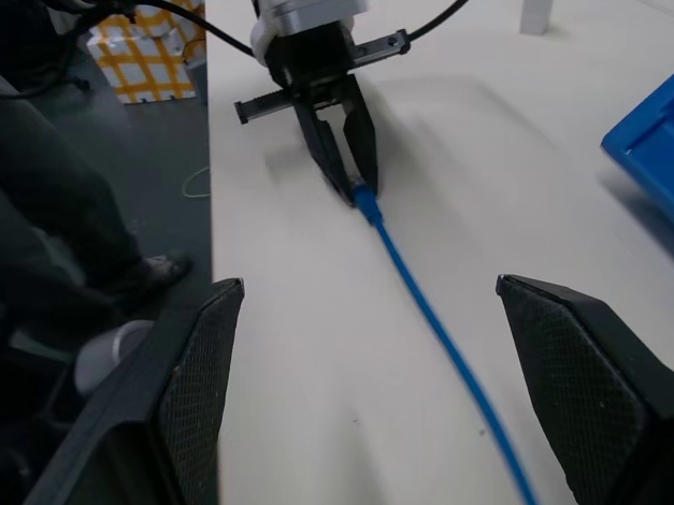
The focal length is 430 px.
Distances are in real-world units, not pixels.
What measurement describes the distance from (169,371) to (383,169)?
229 mm

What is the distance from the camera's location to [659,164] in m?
0.19

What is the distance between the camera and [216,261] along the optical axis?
24.5 centimetres

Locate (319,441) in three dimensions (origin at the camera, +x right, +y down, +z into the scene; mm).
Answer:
(-7, 78, 173)

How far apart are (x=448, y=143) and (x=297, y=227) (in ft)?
0.38

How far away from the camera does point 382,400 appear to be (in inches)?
7.11

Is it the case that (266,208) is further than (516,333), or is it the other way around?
(266,208)

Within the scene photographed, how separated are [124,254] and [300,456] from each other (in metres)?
0.89

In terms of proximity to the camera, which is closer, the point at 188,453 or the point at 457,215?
the point at 188,453

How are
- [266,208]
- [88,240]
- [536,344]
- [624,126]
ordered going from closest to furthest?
[536,344]
[624,126]
[266,208]
[88,240]

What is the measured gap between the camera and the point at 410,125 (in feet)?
0.97

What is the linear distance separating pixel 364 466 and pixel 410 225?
0.13 m

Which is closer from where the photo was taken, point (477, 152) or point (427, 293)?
point (427, 293)

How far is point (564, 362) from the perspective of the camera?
2.96 inches

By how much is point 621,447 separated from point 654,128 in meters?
0.19

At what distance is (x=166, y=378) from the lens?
6.1 cm

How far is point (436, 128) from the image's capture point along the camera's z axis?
11.42 inches

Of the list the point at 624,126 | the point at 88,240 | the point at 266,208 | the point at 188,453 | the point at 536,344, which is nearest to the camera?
the point at 188,453

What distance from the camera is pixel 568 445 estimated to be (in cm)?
7.5

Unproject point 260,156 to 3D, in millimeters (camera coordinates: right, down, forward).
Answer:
(-54, -68, 300)

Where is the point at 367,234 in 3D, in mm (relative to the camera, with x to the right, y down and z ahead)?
(17, -10, 240)

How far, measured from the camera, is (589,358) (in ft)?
0.22

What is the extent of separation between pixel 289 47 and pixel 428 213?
0.12m
